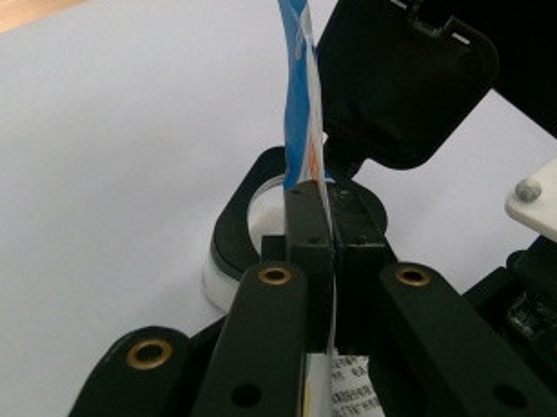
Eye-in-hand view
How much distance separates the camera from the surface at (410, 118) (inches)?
7.1 inches
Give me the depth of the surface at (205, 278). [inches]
9.3 inches
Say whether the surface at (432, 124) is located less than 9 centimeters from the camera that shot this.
no
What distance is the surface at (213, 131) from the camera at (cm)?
29.8 centimeters
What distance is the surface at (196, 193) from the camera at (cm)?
27.1 centimeters
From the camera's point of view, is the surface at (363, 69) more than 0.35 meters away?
no
